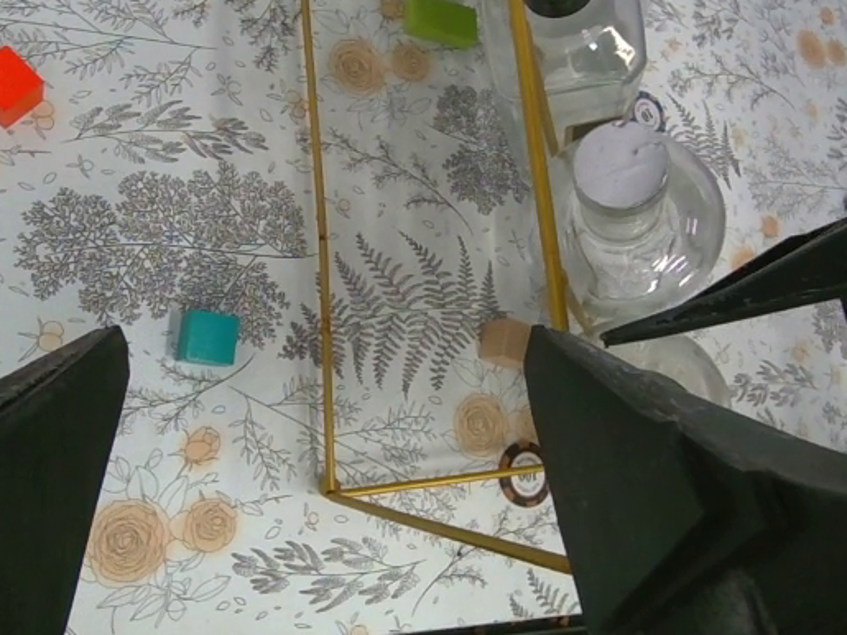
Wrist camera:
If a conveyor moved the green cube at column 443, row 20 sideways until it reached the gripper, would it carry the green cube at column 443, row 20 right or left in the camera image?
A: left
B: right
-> A
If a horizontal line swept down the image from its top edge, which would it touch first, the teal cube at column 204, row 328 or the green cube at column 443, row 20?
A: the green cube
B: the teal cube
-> A
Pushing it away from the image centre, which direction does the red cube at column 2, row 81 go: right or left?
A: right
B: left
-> B
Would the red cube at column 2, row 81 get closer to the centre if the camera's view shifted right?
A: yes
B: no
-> B
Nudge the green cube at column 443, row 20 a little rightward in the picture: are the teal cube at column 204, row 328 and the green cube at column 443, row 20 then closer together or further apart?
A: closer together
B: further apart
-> B
